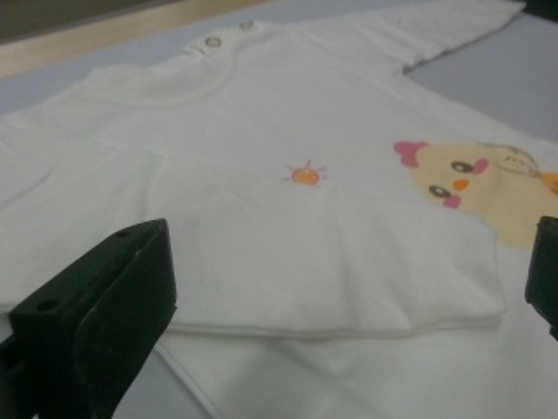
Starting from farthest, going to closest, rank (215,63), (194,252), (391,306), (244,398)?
(215,63) → (194,252) → (391,306) → (244,398)

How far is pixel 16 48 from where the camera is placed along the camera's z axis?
361mm

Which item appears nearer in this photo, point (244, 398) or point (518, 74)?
point (244, 398)

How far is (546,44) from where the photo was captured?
0.372m

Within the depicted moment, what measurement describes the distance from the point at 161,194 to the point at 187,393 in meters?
0.103

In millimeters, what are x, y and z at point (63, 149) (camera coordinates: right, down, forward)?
(-121, -34, 225)

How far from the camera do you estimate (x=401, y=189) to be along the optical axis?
21.8cm

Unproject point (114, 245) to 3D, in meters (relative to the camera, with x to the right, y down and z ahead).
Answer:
(-0.033, 0.007, 0.080)

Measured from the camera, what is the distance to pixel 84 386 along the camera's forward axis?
62mm

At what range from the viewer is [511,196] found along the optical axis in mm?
214

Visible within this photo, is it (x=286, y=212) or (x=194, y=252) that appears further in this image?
(x=286, y=212)

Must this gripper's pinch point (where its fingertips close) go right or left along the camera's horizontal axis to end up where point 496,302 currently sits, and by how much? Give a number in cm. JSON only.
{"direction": "right", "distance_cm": 7.2}

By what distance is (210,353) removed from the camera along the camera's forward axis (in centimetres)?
15.0

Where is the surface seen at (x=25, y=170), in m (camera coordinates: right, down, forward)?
(-0.132, -0.021, 0.210)

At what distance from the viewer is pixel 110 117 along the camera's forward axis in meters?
0.251

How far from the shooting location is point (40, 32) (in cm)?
128.0

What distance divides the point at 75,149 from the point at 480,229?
0.224 metres

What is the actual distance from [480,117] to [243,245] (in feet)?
0.672

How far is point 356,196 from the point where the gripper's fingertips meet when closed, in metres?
0.104

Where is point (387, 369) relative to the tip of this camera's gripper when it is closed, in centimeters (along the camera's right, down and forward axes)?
(2.3, 5.6, 3.4)

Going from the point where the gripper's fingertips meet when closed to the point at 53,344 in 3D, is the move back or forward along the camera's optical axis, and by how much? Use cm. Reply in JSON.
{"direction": "back", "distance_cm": 5.2}

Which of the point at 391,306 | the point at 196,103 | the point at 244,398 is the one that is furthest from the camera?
the point at 196,103

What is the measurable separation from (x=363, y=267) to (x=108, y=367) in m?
0.126

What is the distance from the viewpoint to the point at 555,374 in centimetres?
14.5

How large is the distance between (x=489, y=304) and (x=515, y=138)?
156 millimetres

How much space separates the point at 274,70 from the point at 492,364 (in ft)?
0.814

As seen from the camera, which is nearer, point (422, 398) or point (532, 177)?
point (422, 398)
